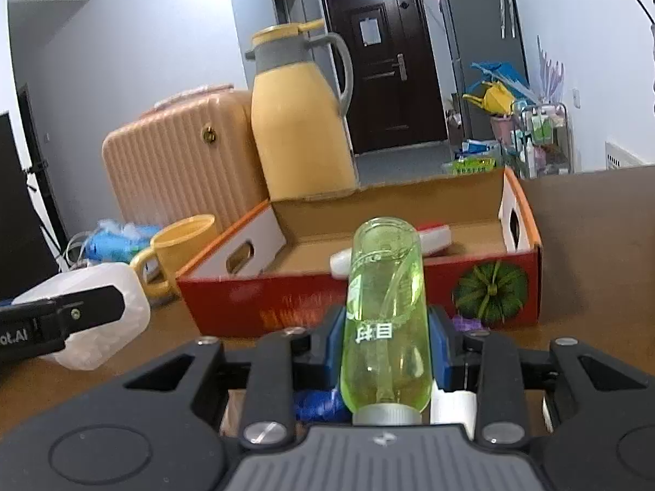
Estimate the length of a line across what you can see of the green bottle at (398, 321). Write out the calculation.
Physical size ≈ 2.5 cm
Edge pixels: (346, 321), (427, 321)
Size in the image = 427 − 346 = 81 px
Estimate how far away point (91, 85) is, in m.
2.814
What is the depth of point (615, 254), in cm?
37.0
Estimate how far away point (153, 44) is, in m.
2.618
